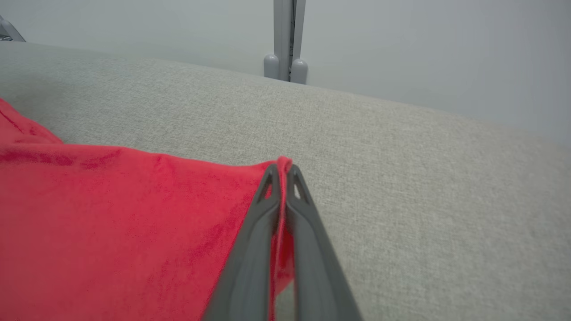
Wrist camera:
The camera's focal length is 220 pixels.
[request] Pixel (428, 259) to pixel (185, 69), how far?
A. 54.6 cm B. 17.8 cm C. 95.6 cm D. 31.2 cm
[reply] D
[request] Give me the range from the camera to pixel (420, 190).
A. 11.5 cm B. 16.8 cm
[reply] B
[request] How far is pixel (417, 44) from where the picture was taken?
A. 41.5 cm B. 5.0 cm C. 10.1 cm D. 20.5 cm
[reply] A
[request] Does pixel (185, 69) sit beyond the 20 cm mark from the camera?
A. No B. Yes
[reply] B
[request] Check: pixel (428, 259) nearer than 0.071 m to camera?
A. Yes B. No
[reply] B
